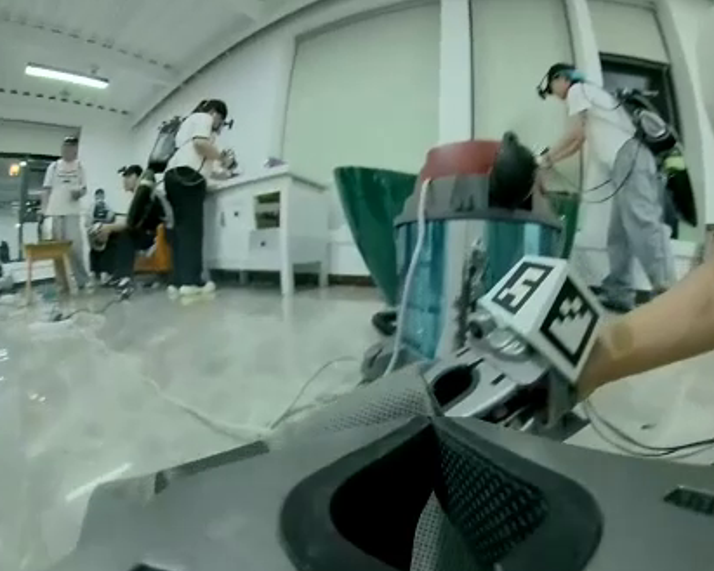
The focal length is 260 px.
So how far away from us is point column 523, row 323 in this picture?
0.15 metres.

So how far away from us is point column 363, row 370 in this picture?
0.45 metres.

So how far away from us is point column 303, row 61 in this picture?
2.22 metres.

